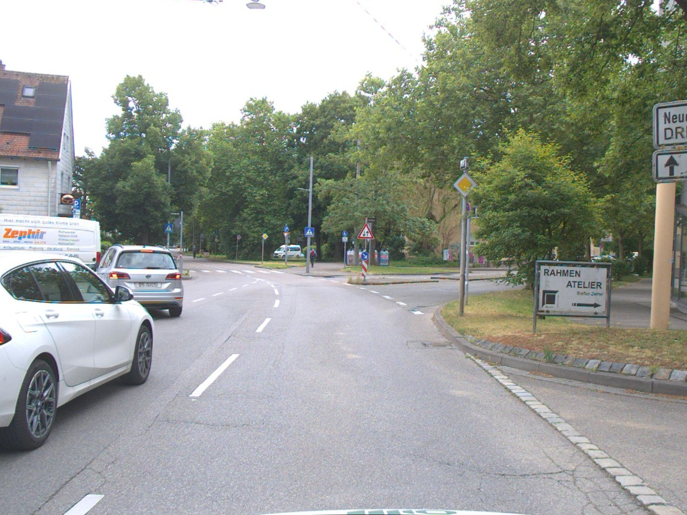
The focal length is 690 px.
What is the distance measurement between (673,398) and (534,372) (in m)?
1.94

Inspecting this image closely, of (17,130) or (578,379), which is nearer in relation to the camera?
(578,379)

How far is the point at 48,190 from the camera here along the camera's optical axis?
43.4 m

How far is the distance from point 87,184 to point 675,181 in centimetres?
5527

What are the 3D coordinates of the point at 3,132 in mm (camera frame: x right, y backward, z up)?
(-20736, -42930, 7279)

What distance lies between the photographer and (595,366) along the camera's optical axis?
27.4 ft

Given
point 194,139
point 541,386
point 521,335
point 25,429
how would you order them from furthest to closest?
point 194,139 > point 521,335 > point 541,386 > point 25,429

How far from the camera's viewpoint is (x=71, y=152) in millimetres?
50725

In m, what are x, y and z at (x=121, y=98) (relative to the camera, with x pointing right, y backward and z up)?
(-15.80, -49.92, 10.80)

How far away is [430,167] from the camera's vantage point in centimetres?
2657

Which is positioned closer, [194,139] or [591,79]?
[591,79]

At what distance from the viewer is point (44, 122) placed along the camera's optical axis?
44.6 meters

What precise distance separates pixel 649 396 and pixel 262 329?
813cm

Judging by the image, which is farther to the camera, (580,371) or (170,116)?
(170,116)

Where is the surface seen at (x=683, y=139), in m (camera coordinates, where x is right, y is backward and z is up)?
(3.84, -7.69, 1.27)

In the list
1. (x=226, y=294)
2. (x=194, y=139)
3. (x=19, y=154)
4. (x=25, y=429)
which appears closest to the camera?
(x=25, y=429)

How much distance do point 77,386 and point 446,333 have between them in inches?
328

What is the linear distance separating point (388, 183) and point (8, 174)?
2565 cm

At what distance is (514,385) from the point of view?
26.7ft

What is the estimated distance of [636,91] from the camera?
12.2 m

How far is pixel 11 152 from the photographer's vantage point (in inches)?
1680

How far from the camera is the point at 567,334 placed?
35.2ft

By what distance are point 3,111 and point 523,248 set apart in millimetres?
39399
